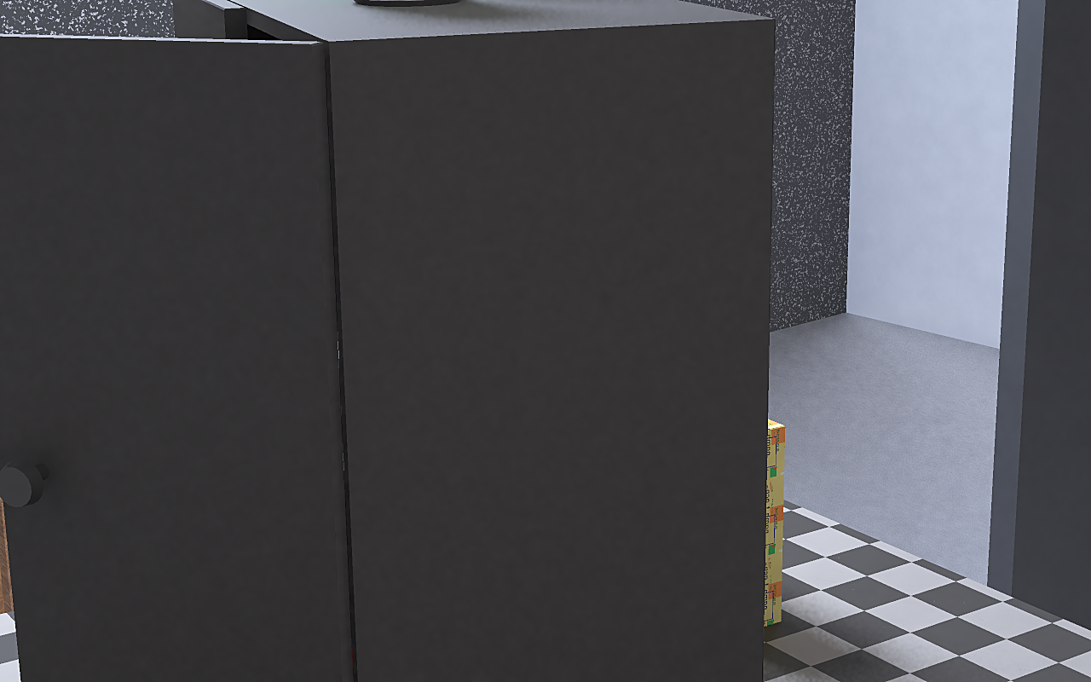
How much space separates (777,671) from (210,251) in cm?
59.4

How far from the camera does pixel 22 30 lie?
3.254m

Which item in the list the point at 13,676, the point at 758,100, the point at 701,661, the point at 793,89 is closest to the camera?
the point at 758,100

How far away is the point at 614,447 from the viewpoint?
3.479 ft

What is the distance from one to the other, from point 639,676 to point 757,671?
3.12 inches

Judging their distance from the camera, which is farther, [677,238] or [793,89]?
[793,89]

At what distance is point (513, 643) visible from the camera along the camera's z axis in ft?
3.508

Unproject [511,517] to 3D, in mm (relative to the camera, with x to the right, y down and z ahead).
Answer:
(-19, 101, 1049)

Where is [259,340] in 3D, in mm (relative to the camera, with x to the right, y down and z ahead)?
(-155, 0, 993)

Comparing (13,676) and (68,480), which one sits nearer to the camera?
(68,480)

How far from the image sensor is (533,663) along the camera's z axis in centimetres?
107.7

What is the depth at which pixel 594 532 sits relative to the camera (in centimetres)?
106.9

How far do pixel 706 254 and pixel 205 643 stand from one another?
0.364 metres

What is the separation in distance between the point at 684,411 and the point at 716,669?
0.557ft

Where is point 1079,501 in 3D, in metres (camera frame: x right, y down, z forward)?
(0.737, 0.222, 2.533)

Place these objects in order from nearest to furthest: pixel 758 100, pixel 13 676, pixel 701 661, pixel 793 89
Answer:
pixel 758 100 → pixel 701 661 → pixel 13 676 → pixel 793 89

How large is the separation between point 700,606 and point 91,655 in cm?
36.4

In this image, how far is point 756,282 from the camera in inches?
41.93

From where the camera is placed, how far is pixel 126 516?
1.053 m

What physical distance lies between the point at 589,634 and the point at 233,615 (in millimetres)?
209

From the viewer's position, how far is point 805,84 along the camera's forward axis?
15.144 feet

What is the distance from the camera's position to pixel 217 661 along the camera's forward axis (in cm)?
105.8
